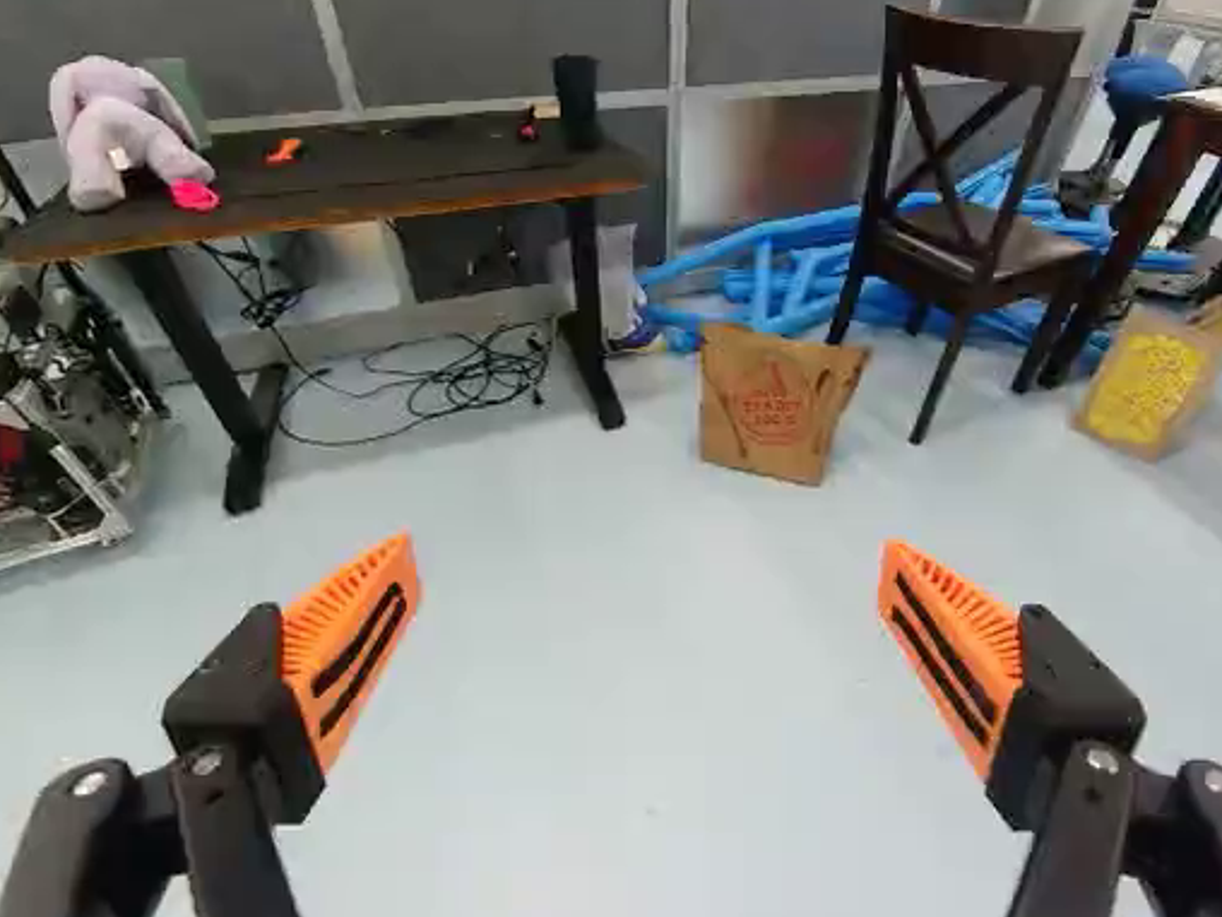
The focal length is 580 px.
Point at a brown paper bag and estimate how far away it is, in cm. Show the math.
Position in the image: (780, 403)
Edges: (701, 393), (841, 416)
Span in pixels = √((841 − 701)² + (416 − 393)²) = 142 px
Real span ≈ 31.7 cm
Depth = focal length × real span ÷ span in pixels = 580 × 31.7 ÷ 142 = 129.5 cm
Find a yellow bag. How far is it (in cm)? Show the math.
Position in the image: (1158, 379)
Edges: (1112, 447), (1198, 308)
Span in pixels = √((1198 − 1112)² + (447 − 308)²) = 163 px
Real span ≈ 40.9 cm
Depth = focal length × real span ÷ span in pixels = 580 × 40.9 ÷ 163 = 145.5 cm
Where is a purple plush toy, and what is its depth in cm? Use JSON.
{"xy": [116, 133], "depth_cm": 94.5}
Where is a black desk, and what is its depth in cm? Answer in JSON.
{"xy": [402, 184], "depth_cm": 105.7}
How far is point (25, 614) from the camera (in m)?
1.073
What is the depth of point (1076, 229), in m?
1.755
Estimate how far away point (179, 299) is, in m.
1.137
